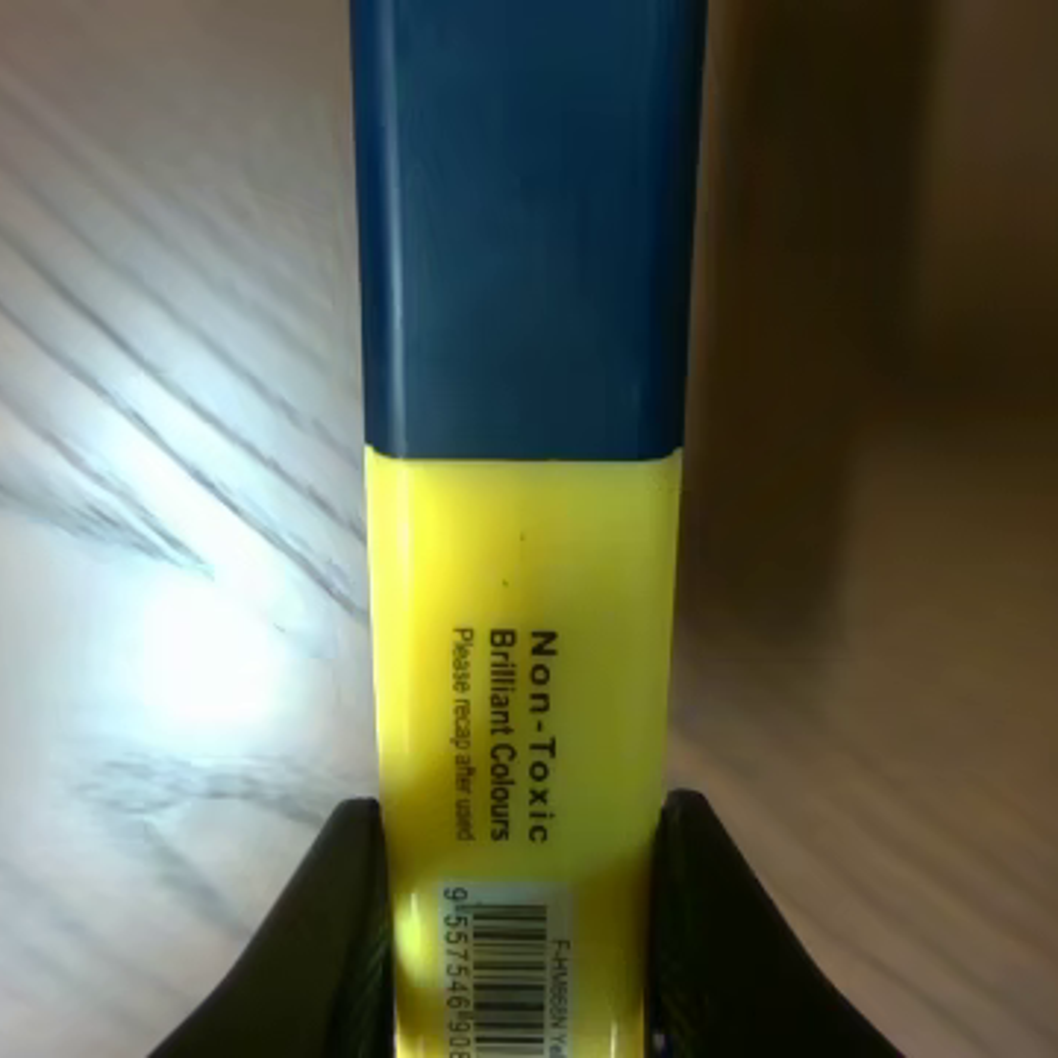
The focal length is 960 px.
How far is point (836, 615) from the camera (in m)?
0.151
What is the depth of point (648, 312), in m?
0.064
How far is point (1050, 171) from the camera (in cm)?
12.9
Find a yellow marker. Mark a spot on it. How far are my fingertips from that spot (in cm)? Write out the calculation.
Where the fingertips would meet: at (509, 874), depth ~ 9.5 cm
Yellow marker: at (524, 92), depth ~ 6.0 cm
Forward = object depth - fingertip depth = 6.0 - 9.5 = -3.5 cm
Right of the fingertips ~ 0.1 cm
Down from the fingertips ~ -6.2 cm
Total distance = sqrt(forward**2 + right**2 + down**2) = sqrt((-3.5)**2 + 0.1**2 + (-6.2)**2) = 7.1 cm
